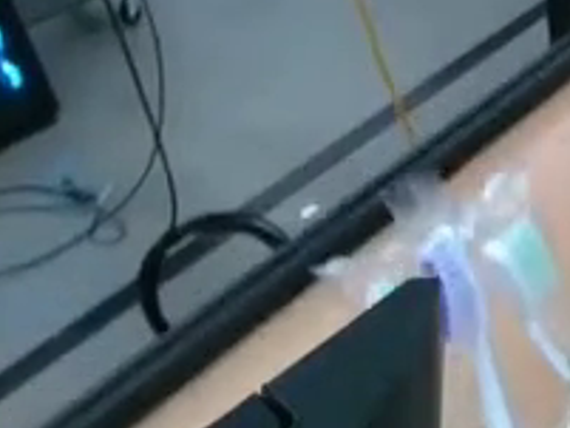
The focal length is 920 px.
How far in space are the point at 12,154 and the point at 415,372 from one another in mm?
2563

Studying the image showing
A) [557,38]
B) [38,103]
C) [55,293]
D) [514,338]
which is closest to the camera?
[514,338]

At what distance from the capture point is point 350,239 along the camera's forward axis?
518 millimetres

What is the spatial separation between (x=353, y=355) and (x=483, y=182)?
0.467 m

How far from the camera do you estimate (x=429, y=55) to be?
7.951 feet

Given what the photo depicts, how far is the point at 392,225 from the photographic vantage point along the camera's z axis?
20.82 inches

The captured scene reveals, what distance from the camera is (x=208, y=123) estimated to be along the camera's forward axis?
2.422 metres

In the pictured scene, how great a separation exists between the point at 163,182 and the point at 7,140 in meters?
0.559

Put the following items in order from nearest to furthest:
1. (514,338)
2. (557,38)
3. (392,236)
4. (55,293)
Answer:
(514,338) → (392,236) → (557,38) → (55,293)

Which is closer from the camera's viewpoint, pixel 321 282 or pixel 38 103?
pixel 321 282

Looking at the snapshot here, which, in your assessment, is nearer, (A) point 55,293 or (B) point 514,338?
(B) point 514,338

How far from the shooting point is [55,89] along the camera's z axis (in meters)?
2.768

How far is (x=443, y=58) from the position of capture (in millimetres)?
2391

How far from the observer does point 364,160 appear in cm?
211.7

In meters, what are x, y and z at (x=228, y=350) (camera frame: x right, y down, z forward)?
(-0.026, 0.068, 0.485)

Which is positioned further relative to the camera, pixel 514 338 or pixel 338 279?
pixel 338 279

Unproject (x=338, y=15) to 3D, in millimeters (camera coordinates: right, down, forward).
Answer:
(163, -591, 2744)

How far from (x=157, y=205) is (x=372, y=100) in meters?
0.576

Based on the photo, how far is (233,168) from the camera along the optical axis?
2225 millimetres

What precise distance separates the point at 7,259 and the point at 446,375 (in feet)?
6.122

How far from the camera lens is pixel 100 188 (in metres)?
2.306

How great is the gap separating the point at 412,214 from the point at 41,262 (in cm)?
170.8

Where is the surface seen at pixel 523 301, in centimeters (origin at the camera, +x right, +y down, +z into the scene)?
(11.9, 4.5, 45.4)
